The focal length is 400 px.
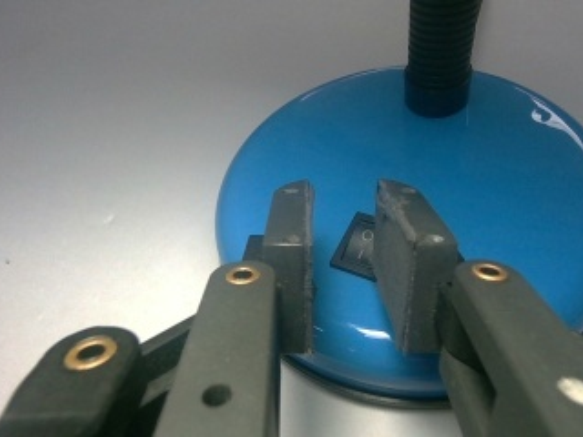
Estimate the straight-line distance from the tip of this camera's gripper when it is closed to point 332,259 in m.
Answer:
0.009

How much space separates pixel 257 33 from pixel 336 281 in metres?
0.212

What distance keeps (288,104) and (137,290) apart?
0.096m

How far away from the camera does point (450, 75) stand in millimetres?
135

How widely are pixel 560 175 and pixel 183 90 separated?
0.663ft

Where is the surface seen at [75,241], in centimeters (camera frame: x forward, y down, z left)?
(17.9, 1.0, 9.5)

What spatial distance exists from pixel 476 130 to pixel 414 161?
0.027 metres

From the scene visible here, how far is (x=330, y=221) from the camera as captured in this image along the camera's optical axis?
0.417 feet

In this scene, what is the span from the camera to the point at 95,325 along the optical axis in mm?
150

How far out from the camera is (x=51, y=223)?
0.189 m

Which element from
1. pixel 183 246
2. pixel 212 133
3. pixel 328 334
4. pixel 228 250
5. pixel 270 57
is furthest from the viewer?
pixel 270 57

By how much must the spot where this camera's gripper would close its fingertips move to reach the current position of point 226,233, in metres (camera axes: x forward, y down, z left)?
(0.024, -0.001, 0.037)

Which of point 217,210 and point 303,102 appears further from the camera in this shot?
point 303,102

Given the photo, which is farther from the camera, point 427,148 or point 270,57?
point 270,57

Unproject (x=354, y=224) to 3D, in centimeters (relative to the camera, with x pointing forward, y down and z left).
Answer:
(12.3, 0.2, -2.0)

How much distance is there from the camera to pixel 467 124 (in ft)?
0.464

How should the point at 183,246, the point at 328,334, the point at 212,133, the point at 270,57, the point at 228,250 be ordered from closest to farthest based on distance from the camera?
the point at 328,334, the point at 228,250, the point at 183,246, the point at 212,133, the point at 270,57

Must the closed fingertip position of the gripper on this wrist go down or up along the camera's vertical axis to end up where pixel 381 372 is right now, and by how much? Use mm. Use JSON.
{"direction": "down", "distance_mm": 35}

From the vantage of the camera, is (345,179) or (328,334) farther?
(345,179)

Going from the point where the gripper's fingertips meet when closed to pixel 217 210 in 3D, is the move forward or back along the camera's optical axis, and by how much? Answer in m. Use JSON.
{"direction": "forward", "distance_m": 0.033}

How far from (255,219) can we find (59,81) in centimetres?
22.3

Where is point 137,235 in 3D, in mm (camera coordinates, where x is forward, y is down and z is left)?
(174, 7, 66)

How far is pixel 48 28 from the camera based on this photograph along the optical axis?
0.340 meters

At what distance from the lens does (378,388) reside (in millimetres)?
109

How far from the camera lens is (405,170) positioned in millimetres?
134

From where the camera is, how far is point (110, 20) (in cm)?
32.6

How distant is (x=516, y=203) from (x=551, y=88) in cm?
10.1
